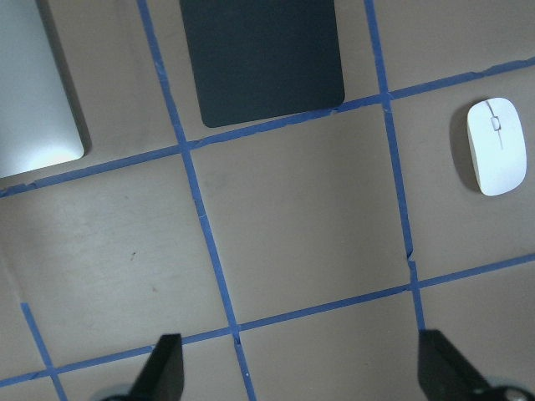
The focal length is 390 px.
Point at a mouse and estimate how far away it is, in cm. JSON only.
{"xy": [496, 141], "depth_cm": 43.6}
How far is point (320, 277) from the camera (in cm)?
49.2
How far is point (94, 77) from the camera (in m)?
0.43
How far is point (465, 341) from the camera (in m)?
0.52
